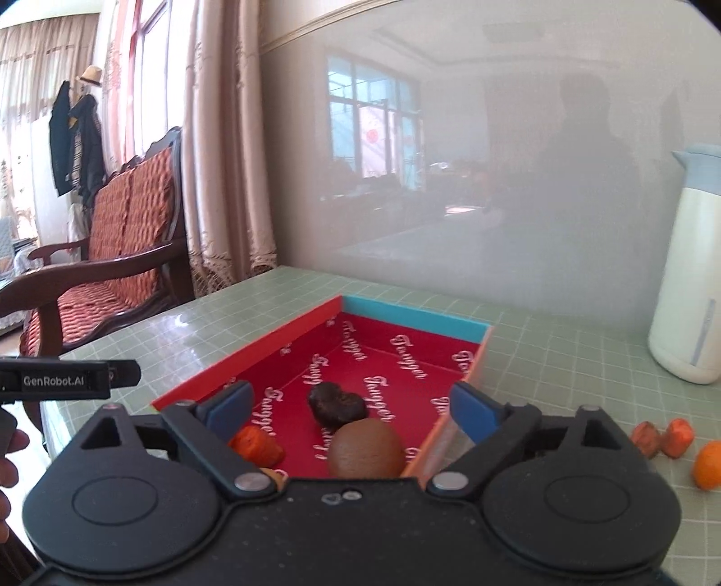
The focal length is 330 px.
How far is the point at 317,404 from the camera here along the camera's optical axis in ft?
0.78

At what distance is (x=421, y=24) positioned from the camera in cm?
40.7

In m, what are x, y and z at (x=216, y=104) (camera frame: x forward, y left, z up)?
(0.587, 0.297, 0.436)

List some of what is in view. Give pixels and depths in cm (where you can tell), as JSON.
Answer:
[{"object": "dark heart-shaped fruit", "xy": [337, 405], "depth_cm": 24.3}, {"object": "brown kiwi", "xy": [366, 449], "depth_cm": 18.3}, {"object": "red tray", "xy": [406, 317], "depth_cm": 33.7}, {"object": "orange fruit", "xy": [708, 464]}, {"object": "white thermos jug", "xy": [690, 289]}]

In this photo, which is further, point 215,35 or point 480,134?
point 215,35

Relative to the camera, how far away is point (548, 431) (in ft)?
0.25

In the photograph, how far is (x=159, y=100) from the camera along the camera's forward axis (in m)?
1.20

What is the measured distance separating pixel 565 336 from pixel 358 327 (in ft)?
0.87

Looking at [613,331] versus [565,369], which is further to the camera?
[613,331]

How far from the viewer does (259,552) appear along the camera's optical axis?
0.04m

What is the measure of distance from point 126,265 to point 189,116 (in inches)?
14.47

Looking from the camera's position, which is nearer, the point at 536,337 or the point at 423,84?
the point at 536,337

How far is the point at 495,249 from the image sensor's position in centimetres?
48.1

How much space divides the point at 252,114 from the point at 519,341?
2.149 ft

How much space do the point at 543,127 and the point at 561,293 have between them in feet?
0.80

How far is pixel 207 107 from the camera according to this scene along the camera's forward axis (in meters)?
0.58

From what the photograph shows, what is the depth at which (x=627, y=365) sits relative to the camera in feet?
0.95

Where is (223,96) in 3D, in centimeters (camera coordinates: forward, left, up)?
(59.5, 28.7, 46.4)
